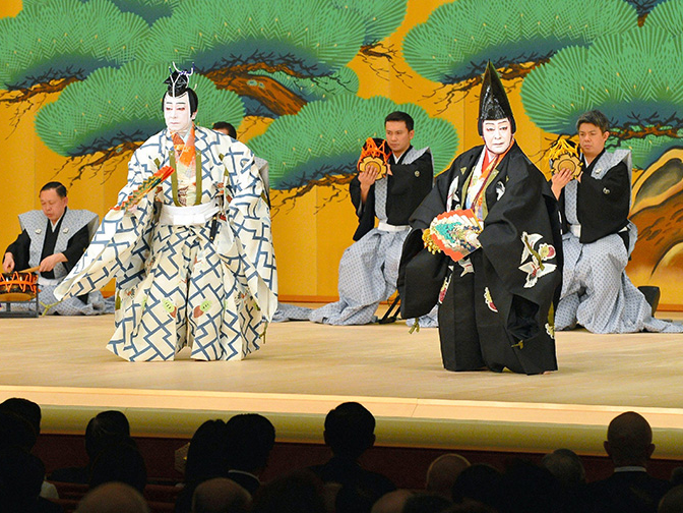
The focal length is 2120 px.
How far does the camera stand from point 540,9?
69.0 feet

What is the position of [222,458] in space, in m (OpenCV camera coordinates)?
(-0.32, 0.54, 5.65)

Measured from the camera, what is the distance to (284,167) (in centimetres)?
2239

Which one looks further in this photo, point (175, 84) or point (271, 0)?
point (271, 0)

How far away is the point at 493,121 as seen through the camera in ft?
36.2

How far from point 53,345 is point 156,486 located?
763 cm

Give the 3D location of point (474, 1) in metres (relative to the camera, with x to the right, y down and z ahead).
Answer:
(1.34, -2.58, 21.42)

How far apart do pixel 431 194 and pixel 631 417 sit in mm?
5798

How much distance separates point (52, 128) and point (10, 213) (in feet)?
3.49

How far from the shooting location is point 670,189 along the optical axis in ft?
66.8

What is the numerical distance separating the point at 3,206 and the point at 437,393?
620 inches

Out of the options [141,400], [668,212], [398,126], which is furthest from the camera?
[668,212]

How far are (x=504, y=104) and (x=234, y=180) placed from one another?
68.2 inches

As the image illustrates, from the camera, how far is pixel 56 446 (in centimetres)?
756

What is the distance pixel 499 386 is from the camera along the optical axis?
9492 mm

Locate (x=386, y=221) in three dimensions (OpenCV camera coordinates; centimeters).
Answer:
(38, -29, 1764)

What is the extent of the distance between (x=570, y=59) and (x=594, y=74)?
0.32m

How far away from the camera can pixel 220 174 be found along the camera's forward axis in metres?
11.9

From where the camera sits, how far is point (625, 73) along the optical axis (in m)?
20.5

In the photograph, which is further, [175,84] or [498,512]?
[175,84]

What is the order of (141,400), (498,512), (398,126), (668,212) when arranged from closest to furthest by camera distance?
1. (498,512)
2. (141,400)
3. (398,126)
4. (668,212)

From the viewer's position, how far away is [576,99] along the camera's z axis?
2083 cm

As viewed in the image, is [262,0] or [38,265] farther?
[262,0]
